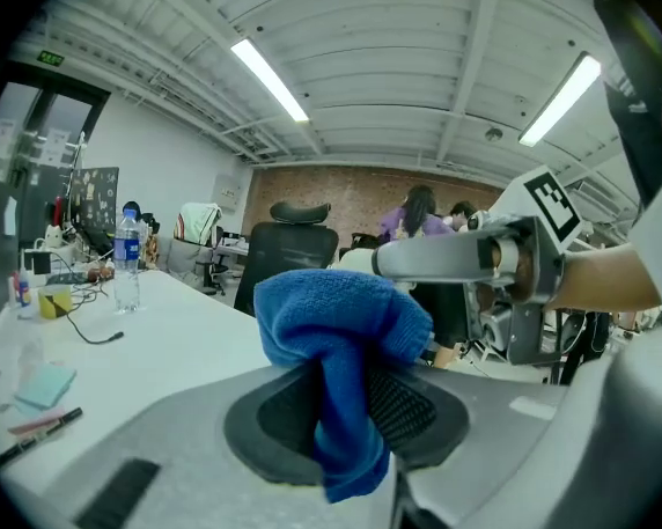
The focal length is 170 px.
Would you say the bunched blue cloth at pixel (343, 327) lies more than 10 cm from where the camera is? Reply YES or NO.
NO.
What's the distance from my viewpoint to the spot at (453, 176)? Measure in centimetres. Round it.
227
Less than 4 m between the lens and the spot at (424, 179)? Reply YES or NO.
YES.
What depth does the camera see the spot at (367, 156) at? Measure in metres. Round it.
2.66
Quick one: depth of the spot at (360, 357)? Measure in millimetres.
84
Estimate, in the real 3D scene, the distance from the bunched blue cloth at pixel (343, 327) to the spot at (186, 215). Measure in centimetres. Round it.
191
